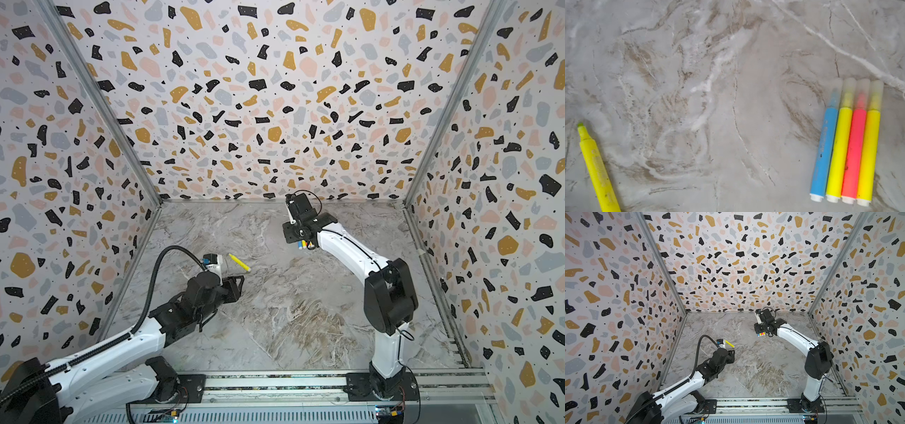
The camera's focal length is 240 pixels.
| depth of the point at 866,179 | 22.1 centimetres. |
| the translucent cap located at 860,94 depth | 25.1 centimetres. |
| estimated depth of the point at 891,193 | 22.3 centimetres. |
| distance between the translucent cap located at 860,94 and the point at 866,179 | 9.1 centimetres. |
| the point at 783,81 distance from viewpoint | 28.9 centimetres. |
